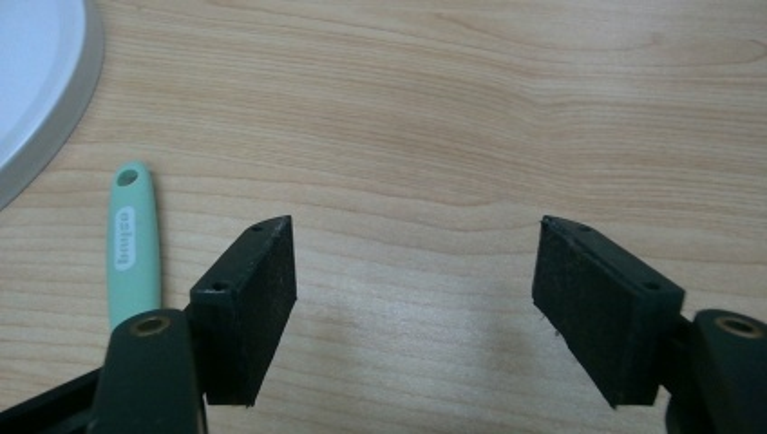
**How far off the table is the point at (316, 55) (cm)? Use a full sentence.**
The point at (316, 55) is 0.0 centimeters above the table.

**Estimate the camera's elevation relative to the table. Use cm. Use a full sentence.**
The camera is 12.7 centimeters above the table.

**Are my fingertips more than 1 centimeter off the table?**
yes

